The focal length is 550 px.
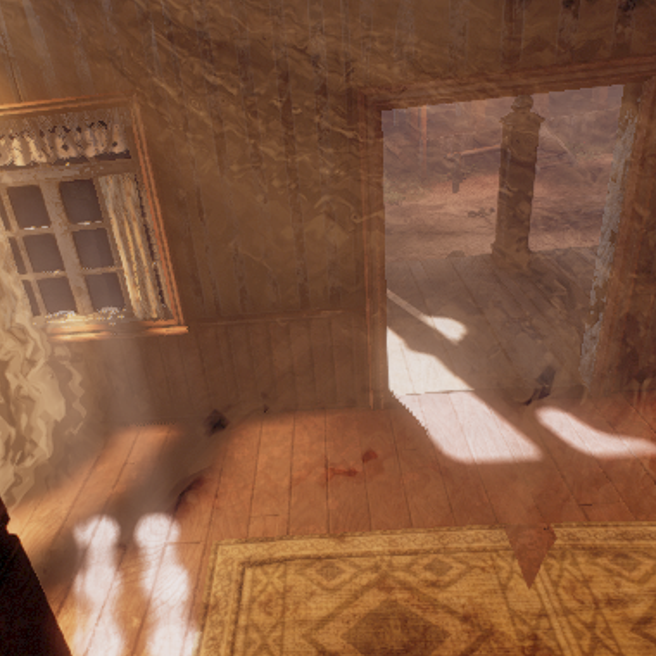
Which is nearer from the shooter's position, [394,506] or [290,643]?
[290,643]

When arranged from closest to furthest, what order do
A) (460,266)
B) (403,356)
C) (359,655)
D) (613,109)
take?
(359,655) < (403,356) < (460,266) < (613,109)

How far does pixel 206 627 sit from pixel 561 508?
2146 mm

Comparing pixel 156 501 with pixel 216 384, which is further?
pixel 216 384

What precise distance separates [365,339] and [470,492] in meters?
1.28

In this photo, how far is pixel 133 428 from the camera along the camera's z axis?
4326mm

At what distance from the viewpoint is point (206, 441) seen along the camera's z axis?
13.6 ft

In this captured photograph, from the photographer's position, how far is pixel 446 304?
19.5ft

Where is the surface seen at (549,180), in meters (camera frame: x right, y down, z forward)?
(5.34, -3.58, 14.11)

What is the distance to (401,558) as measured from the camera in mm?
3092

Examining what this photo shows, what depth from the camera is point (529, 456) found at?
3.82m

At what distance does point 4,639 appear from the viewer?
1.82m

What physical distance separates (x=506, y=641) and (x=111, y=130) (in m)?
3.56

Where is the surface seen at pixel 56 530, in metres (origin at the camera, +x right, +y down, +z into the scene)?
(-1.76, 1.31, 3.40)

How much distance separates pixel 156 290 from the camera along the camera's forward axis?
391 centimetres

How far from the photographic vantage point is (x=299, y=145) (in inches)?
139

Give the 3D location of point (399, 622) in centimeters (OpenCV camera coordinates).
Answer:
(34, 145, 275)

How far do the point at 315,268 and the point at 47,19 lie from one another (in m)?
2.24

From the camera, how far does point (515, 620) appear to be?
108 inches

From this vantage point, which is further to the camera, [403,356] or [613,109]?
[613,109]

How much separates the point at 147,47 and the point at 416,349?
327cm

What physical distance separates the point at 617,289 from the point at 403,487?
199 cm

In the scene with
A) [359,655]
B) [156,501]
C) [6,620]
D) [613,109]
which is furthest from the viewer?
[613,109]
